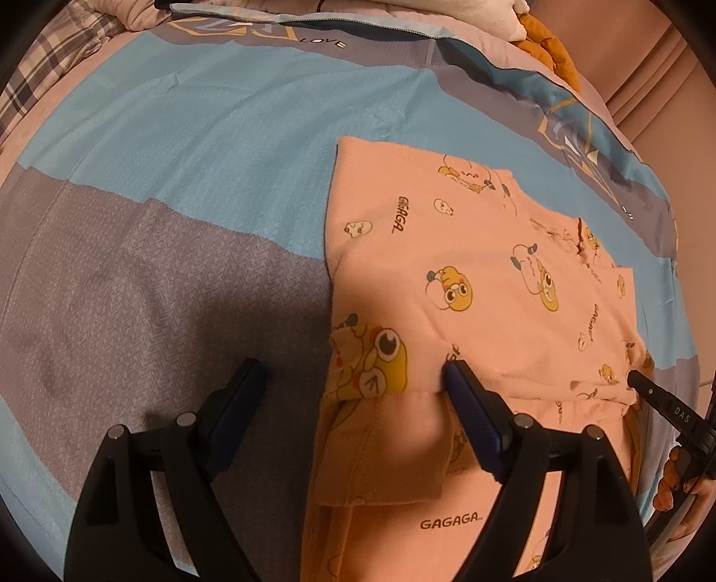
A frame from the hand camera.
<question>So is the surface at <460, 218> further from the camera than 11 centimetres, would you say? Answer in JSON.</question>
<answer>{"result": true}</answer>
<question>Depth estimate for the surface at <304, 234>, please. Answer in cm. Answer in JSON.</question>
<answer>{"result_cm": 13.1}</answer>
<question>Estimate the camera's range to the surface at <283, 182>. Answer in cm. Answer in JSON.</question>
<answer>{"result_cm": 13.8}</answer>
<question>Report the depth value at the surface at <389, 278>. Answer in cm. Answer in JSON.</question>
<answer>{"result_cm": 11.6}</answer>
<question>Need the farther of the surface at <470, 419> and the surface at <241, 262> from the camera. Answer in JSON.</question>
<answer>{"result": "surface at <241, 262>"}</answer>
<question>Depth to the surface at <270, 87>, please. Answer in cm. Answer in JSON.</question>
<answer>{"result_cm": 16.8}</answer>
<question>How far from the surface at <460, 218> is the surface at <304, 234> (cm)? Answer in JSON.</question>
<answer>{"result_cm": 9.6}</answer>
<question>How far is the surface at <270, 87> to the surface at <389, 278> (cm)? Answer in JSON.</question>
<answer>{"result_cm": 18.8}</answer>
